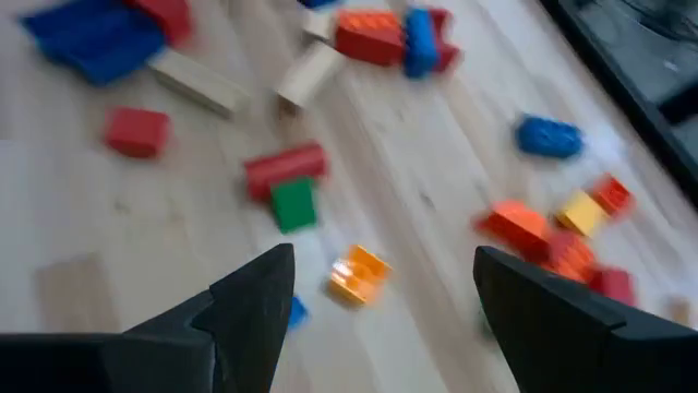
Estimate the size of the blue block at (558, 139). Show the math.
True size: about 6.6 cm
Opposite edges: (516, 131), (582, 145)
Size in pixels = sqrt((582 - 516)^2 + (145 - 131)^2) = 67 px
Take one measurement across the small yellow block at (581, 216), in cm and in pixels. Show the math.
True size: about 3.2 cm
Opposite edges: (568, 203), (594, 229)
Size in pixels = sqrt((594 - 568)^2 + (229 - 203)^2) = 37 px
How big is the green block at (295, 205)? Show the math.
True size: about 3.6 cm
Opposite edges: (288, 181), (302, 226)
Size in pixels = sqrt((302 - 288)^2 + (226 - 181)^2) = 47 px
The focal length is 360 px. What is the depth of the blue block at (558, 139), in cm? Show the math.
Depth = focal length * true size / size in pixels = 360 * 6.6 / 67 = 35.5 cm
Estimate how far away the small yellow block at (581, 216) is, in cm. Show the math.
Depth = focal length * true size / size in pixels = 360 * 3.2 / 37 = 31.1 cm
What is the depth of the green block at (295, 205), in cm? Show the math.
Depth = focal length * true size / size in pixels = 360 * 3.6 / 47 = 27.6 cm
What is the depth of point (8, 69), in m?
0.264
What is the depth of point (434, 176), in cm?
32.2
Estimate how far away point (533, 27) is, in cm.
45.0
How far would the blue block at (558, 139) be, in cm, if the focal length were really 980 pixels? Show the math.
Depth = focal length * true size / size in pixels = 980 * 6.6 / 67 = 96.5 cm
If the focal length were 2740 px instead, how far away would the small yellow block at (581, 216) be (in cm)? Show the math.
Depth = focal length * true size / size in pixels = 2740 * 3.2 / 37 = 237.0 cm
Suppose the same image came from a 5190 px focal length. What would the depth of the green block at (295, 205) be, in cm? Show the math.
Depth = focal length * true size / size in pixels = 5190 * 3.6 / 47 = 397.5 cm
